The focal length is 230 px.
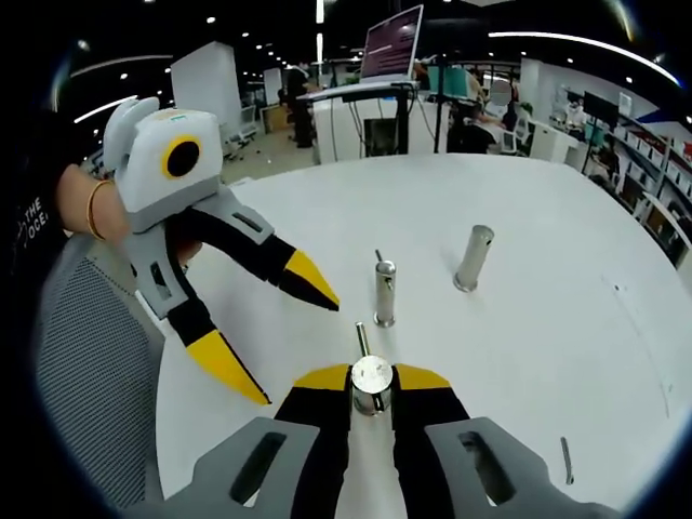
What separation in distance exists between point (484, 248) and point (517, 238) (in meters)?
0.143

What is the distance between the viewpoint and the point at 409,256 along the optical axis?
242 mm

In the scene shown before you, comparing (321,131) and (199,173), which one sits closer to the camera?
(199,173)

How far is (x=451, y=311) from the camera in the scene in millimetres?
189

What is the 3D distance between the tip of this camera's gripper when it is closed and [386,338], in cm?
5.4

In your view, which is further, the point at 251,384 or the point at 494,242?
the point at 494,242

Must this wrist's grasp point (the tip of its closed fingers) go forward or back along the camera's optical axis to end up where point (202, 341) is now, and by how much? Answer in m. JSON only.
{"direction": "back", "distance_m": 0.035}

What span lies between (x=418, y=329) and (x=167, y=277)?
185 millimetres

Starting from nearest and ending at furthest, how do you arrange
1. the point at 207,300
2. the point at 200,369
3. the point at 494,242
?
the point at 200,369, the point at 207,300, the point at 494,242

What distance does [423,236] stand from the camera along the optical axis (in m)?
0.266

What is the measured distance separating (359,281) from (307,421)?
0.166 meters

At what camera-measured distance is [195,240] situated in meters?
0.146

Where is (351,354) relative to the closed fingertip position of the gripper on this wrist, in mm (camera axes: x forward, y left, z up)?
(43, 10, -8)

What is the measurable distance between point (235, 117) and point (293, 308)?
153.50 inches

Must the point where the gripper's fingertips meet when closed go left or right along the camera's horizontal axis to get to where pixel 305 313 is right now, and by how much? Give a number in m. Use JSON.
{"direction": "left", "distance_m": 0.053}

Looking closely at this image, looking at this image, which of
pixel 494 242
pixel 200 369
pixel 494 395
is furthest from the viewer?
pixel 494 242

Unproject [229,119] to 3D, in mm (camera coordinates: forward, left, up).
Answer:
(2553, 1991, 2213)

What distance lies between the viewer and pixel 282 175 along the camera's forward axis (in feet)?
1.444

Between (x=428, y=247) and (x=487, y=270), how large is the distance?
0.072 m

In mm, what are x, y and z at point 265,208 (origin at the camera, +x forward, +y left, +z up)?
(342, 154, 91)

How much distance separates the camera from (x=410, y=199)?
0.331 m

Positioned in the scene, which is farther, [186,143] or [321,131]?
[321,131]

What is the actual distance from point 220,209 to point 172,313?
81mm

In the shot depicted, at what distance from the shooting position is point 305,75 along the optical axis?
226.8cm

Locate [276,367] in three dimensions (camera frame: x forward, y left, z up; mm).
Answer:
(161, 67, -82)

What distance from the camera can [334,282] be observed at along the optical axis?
22.3 cm

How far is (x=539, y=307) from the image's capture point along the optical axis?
0.586 ft
